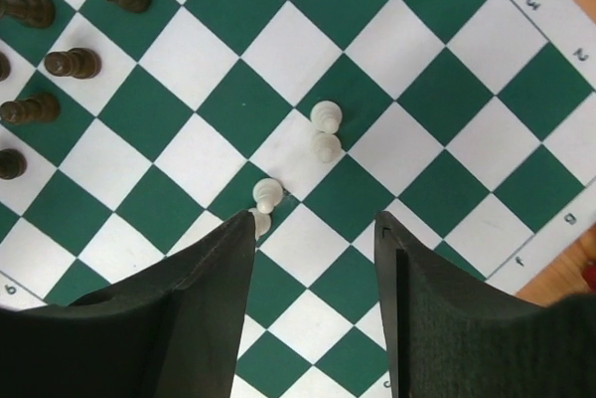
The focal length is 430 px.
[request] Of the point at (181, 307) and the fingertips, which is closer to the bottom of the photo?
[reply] The point at (181, 307).
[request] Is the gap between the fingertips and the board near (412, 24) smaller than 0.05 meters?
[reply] No.
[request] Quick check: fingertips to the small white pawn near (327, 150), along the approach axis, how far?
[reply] Approximately 0.070 meters.
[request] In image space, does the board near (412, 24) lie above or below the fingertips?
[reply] Above.
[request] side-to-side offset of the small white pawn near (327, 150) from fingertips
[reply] 0.004 meters right.
